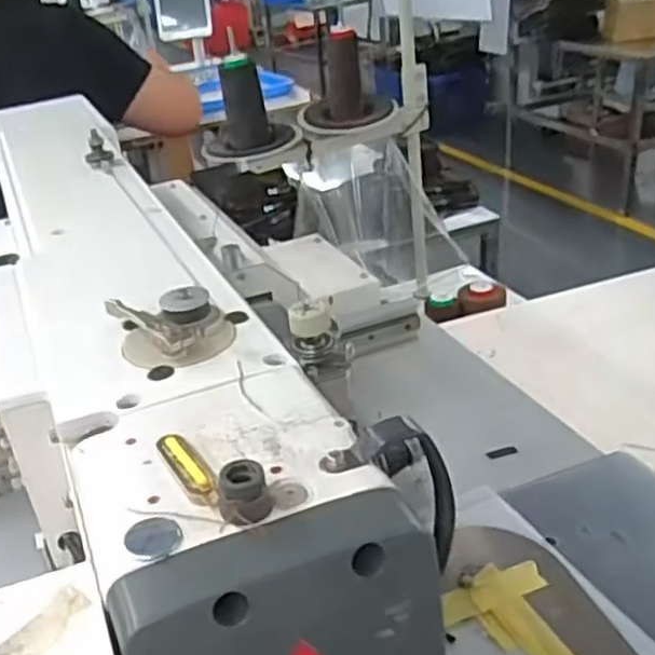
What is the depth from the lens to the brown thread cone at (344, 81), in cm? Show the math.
Edge pixels: (338, 26), (347, 122)
True size parallel to the image plane: about 12.4 cm
Size in the image = sqrt((347 - 338)^2 + (122 - 26)^2) = 96 px
Focal length: about 790 px
Distance from the camera = focal length * true size / size in the image = 790 * 12.4 / 96 = 102.0 cm
